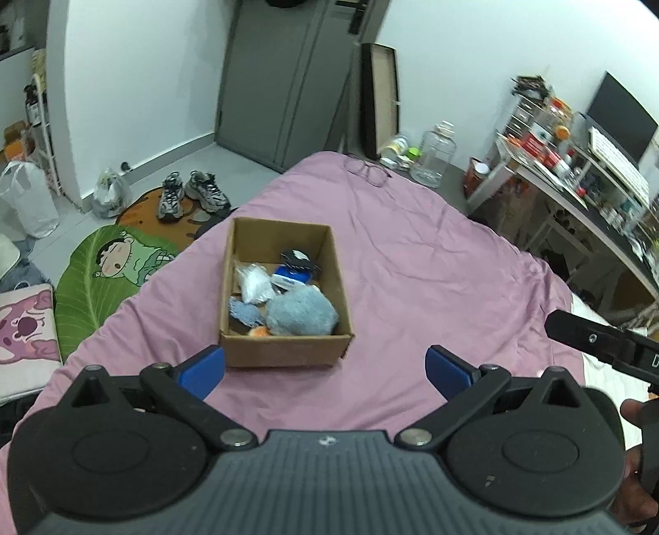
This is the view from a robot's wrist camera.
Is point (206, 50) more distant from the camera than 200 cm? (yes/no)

no

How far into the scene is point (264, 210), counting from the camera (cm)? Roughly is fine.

62 cm

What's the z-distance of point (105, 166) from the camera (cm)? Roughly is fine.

106 cm

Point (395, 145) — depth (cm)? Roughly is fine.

104 cm

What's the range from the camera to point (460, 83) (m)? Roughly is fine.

0.99 m

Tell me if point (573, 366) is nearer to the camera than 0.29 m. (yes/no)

no

